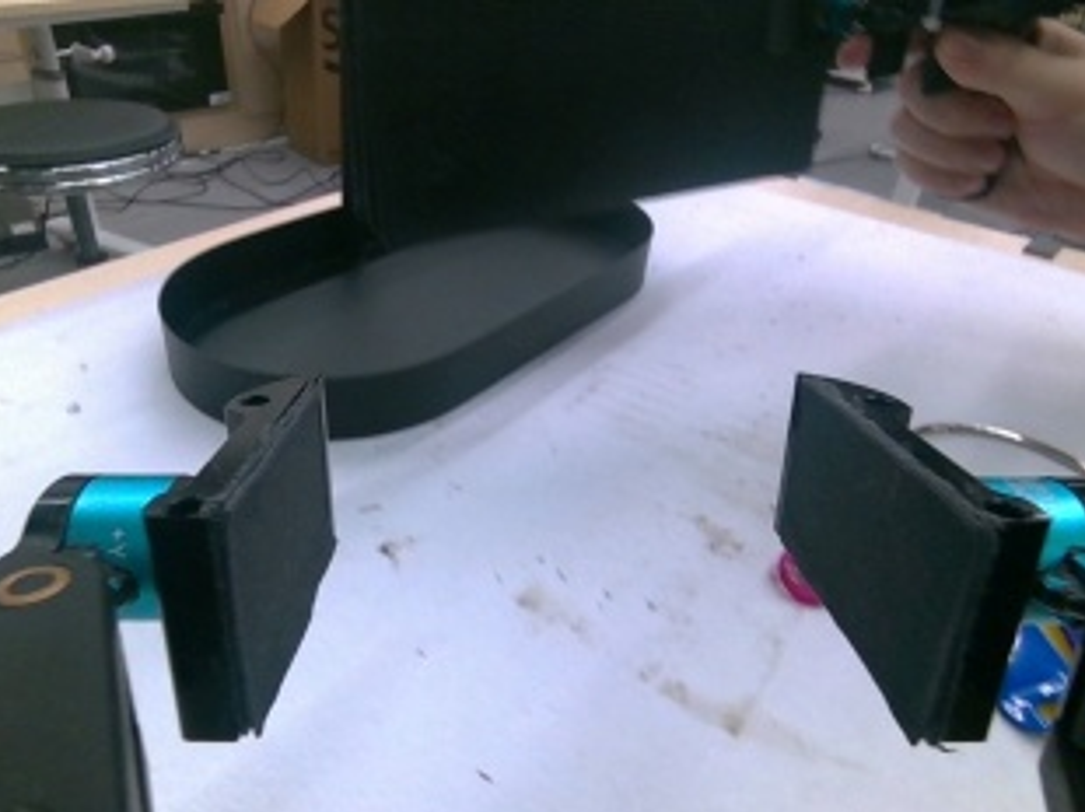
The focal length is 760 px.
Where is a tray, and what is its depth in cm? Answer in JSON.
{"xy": [414, 334], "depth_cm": 38.0}
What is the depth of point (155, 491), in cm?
8.3
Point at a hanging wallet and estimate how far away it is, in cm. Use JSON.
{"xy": [572, 96], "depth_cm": 26.3}
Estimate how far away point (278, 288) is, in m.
0.41
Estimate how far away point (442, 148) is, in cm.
25.7
